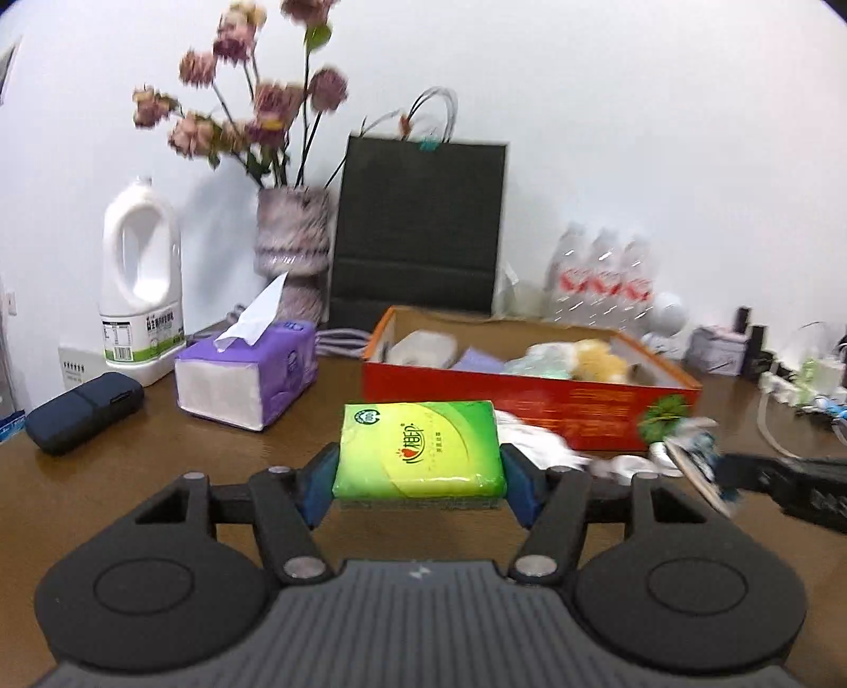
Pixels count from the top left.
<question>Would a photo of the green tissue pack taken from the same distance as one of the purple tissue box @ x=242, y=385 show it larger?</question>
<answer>no</answer>
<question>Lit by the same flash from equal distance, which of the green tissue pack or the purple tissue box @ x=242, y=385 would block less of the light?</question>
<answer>the green tissue pack</answer>
